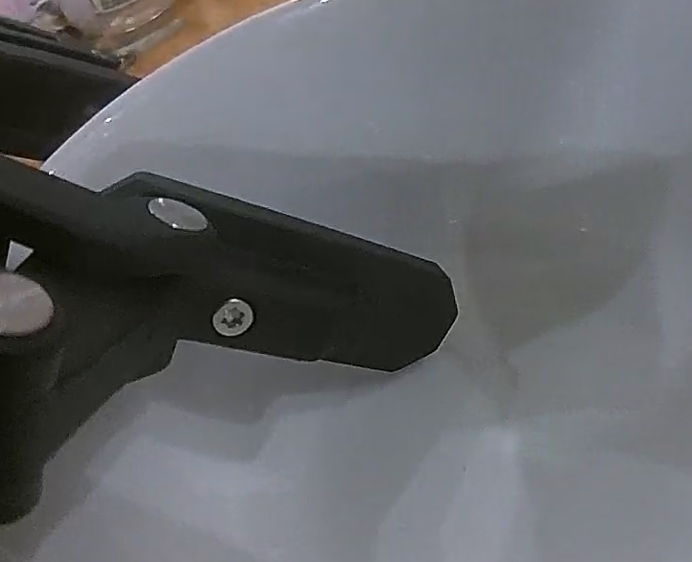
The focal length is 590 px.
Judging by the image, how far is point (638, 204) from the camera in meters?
0.087

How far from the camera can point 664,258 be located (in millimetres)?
86

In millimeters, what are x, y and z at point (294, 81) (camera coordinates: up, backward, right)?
(32, -91, -9)

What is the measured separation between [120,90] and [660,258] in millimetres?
101

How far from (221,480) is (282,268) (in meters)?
0.041

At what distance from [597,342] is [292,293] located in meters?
0.055

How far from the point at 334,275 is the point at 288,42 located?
1.53 inches

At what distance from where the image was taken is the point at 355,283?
0.082 meters

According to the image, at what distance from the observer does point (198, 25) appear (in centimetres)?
38.2

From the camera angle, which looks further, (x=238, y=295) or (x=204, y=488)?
(x=204, y=488)

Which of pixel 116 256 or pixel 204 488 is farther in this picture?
pixel 204 488

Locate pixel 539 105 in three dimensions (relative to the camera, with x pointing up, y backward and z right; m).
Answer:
(0.029, -0.089, 0.030)

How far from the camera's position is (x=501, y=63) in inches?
3.47

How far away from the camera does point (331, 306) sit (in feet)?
0.257

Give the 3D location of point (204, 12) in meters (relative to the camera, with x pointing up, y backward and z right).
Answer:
(0.196, -0.398, -0.111)

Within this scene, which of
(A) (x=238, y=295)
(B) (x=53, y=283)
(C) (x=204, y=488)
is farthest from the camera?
(C) (x=204, y=488)

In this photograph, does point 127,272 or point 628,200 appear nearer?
point 127,272

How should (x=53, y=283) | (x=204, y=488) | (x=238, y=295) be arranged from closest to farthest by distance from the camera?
(x=53, y=283) → (x=238, y=295) → (x=204, y=488)

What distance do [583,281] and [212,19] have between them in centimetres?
36.6

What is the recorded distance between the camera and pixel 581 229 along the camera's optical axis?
94 millimetres

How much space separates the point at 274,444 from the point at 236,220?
44 mm

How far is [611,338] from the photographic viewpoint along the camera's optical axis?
93mm

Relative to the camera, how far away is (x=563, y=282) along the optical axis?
3.80 inches
